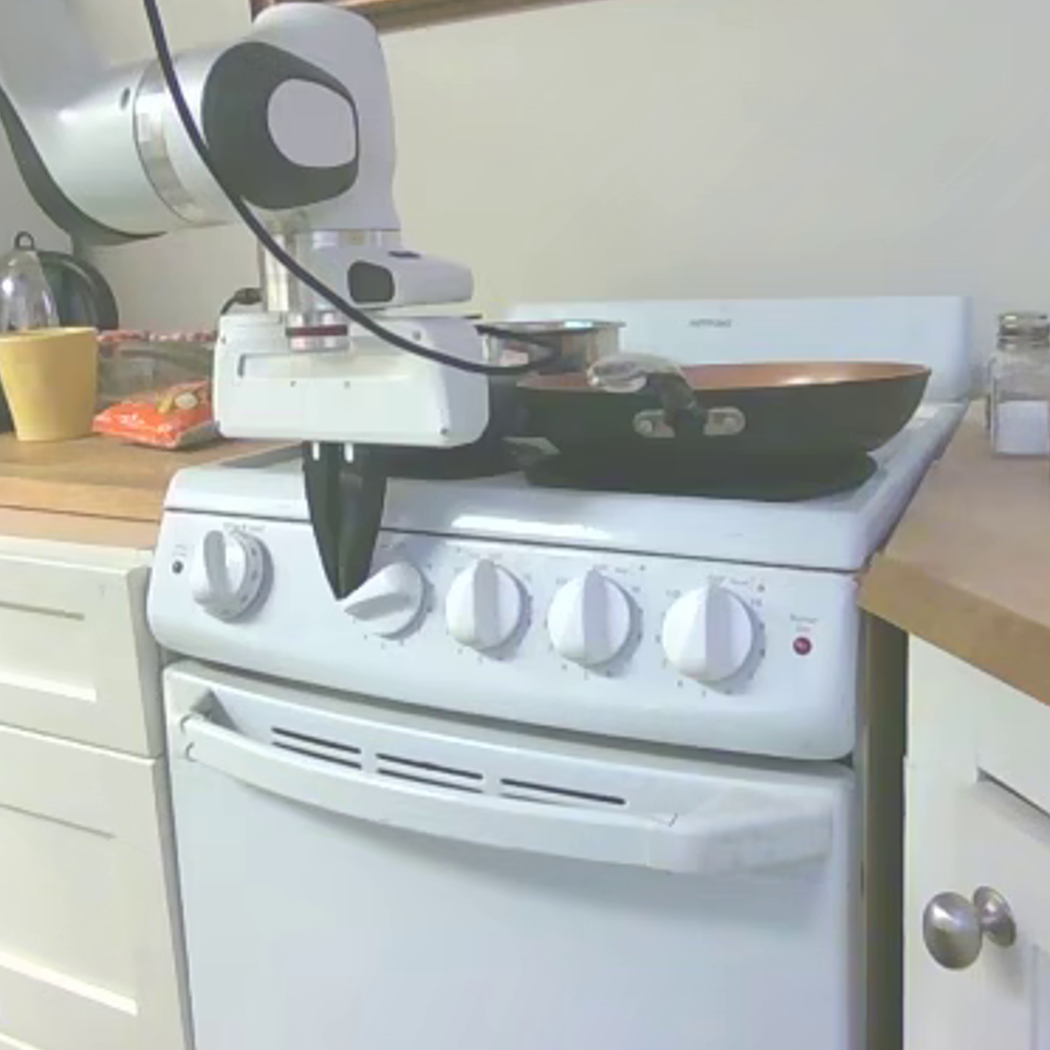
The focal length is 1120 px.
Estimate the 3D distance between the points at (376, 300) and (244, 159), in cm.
11.0
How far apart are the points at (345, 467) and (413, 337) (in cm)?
10.6
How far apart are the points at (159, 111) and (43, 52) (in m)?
0.086
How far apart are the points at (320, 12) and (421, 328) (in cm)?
18.9
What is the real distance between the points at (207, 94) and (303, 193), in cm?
6.9
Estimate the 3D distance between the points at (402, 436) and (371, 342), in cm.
5.7
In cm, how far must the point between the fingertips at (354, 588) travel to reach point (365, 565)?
1.8
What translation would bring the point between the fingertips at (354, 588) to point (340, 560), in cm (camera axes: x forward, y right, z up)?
-1.2, -0.7, 1.9
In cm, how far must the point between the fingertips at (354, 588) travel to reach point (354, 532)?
4.3
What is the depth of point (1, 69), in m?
0.572
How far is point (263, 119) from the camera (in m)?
0.550
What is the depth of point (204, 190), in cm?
56.2
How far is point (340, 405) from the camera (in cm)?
66.2
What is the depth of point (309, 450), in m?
0.690
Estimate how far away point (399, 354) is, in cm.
63.6
